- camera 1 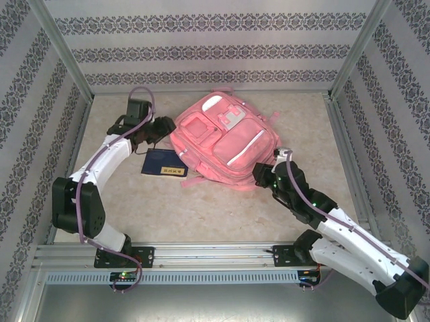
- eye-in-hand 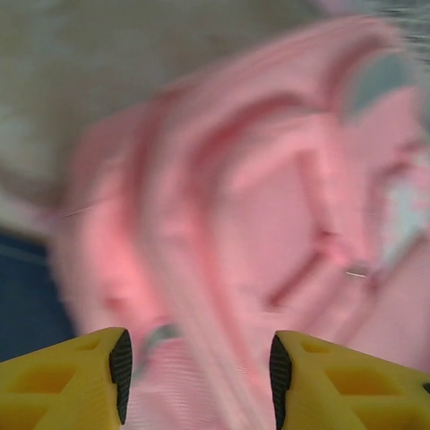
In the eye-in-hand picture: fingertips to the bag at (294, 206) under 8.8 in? yes
